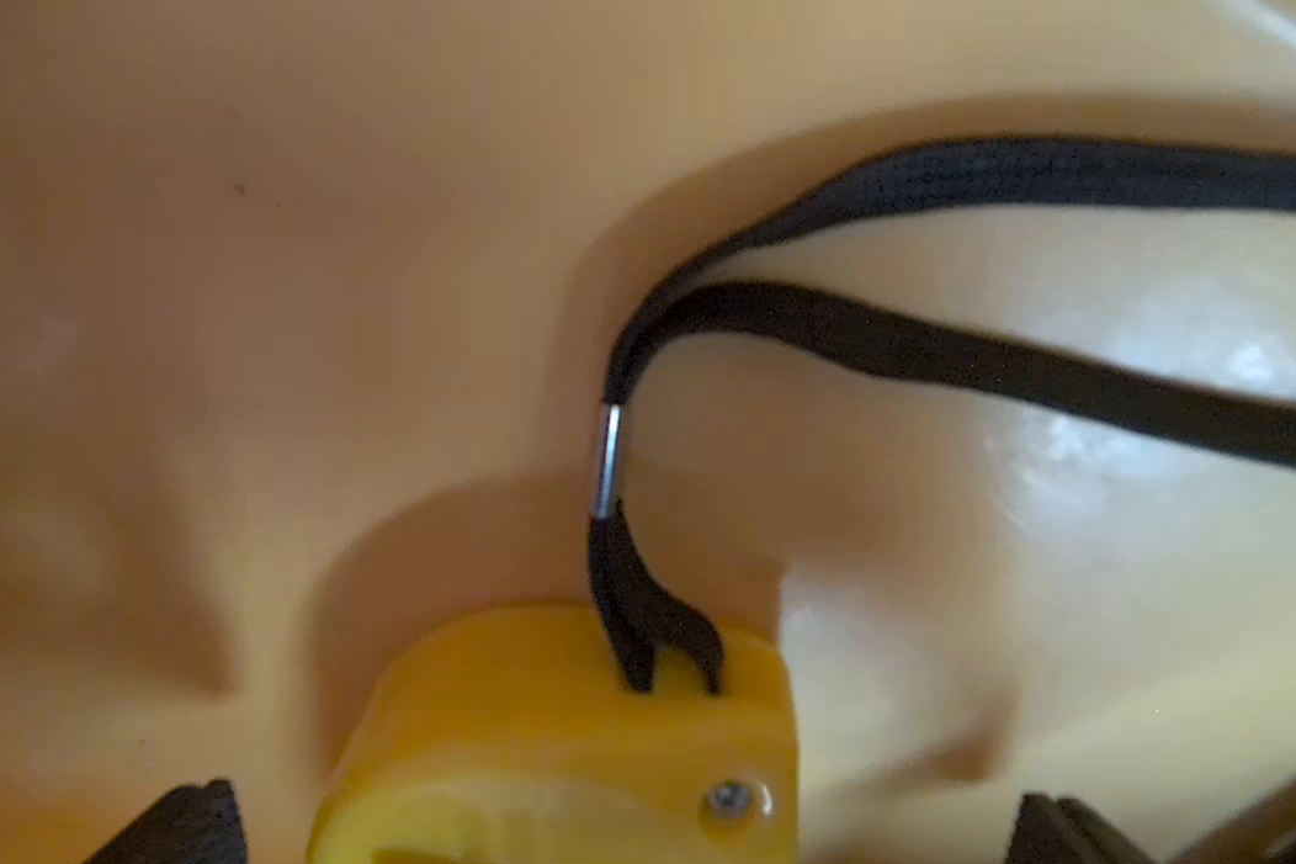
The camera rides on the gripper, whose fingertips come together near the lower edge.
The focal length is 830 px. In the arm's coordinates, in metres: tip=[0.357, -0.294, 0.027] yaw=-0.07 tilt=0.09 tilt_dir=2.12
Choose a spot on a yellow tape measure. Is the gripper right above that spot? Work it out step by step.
Yellow tape measure: pixel (510, 761)
Where the gripper would land: (637, 840)
Gap right in the image ~ -0.011 m
Gap up in the image ~ 0.022 m
Image right, in the arm's axes = (cos(yaw), sin(yaw)) = (cos(-0.07), sin(-0.07)) = (0.998, -0.070)
Image up, in the arm's axes = (-sin(yaw), cos(yaw)) = (0.070, 0.998)
Move = gap right * image right + gap up * image up = -0.011 * (0.998, -0.070) + 0.022 * (0.070, 0.998) = (-0.009, 0.023) m
New position = tip + move = (0.357, -0.294) + (-0.009, 0.023) = (0.348, -0.271) m
Length of the move = sqrt((-0.009)**2 + 0.023**2) = 0.025 m
Lined up (within 0.02 m)? 0.025 >= 0.02, so no
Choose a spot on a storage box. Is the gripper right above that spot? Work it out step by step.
Storage box: pixel (126, 157)
Where the gripper would land: (637, 840)
Gap right in the image ~ -0.048 m
Gap up in the image ~ 0.071 m
Image right, in the arm's axes = (cos(yaw), sin(yaw)) = (cos(-0.07), sin(-0.07)) = (0.998, -0.070)
Image up, in the arm's axes = (-sin(yaw), cos(yaw)) = (0.070, 0.998)
Move = gap right * image right + gap up * image up = -0.048 * (0.998, -0.070) + 0.071 * (0.070, 0.998) = (-0.043, 0.074) m
New position = tip + move = (0.357, -0.294) + (-0.043, 0.074) = (0.314, -0.220) m
Length of the move = sqrt((-0.043)**2 + 0.074**2) = 0.086 m
Lined up (within 0.02 m)? 0.086 >= 0.02, so no
